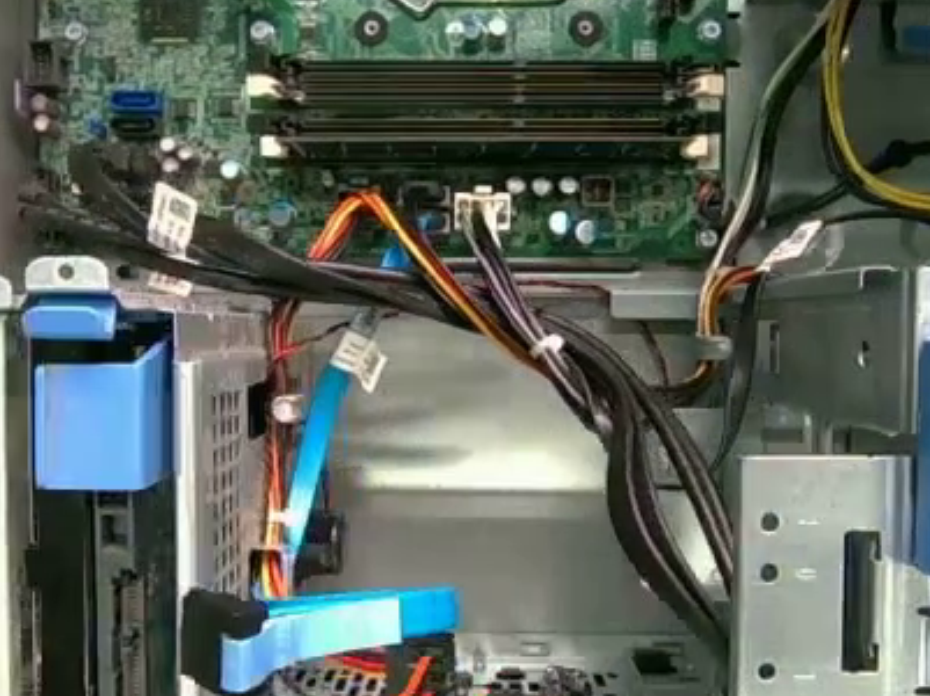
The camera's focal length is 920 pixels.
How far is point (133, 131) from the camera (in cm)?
32.0
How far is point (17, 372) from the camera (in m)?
0.184
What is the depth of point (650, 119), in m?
0.314
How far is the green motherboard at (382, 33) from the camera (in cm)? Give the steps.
True size ≈ 24.4 cm
Edges: (38, 33), (731, 33)
Size in pixels = 731 − 38 = 693 px
Distance = focal length × true size / size in pixels = 920 × 24.4 / 693 = 32.4 cm
